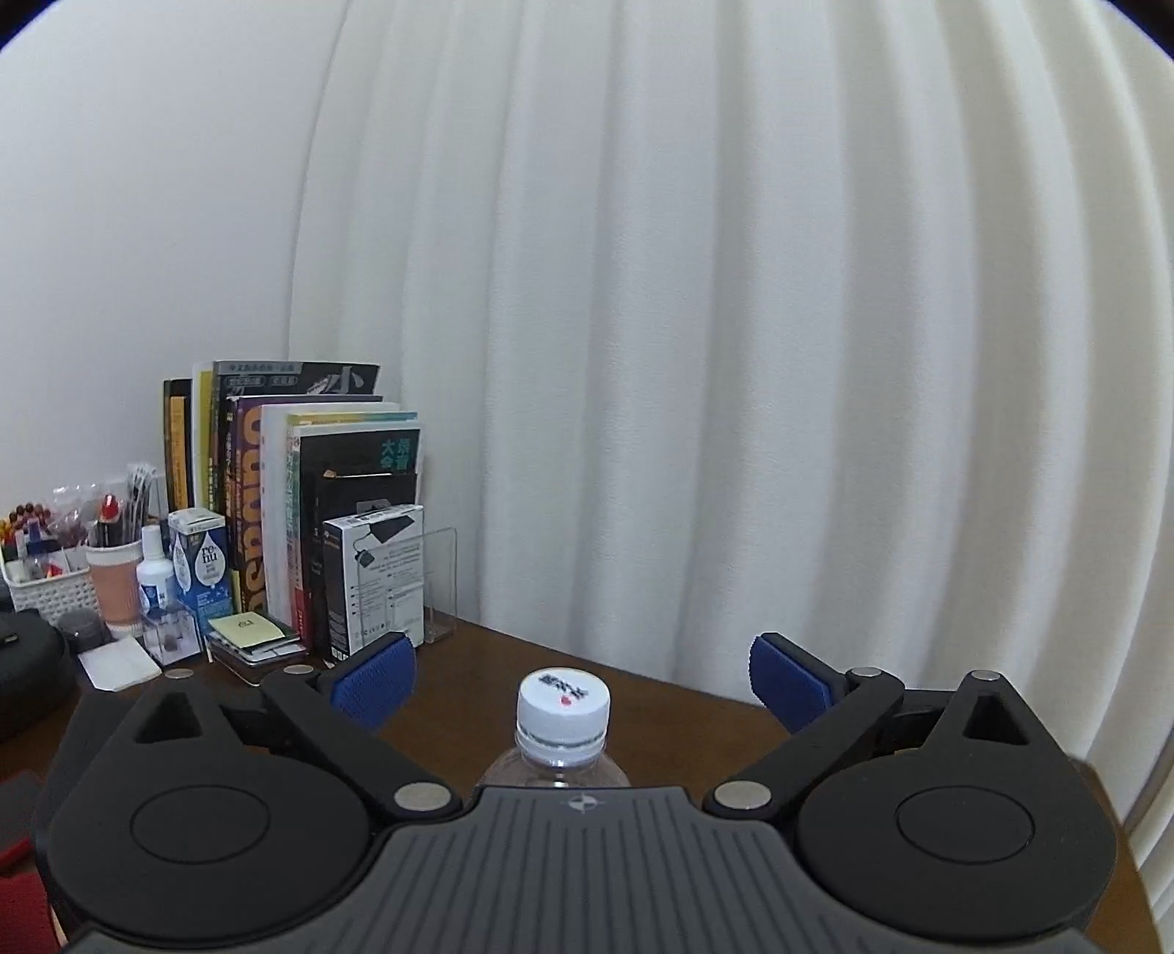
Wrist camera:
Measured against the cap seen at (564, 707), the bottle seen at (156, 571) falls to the left in the image.
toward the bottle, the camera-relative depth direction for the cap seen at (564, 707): farther
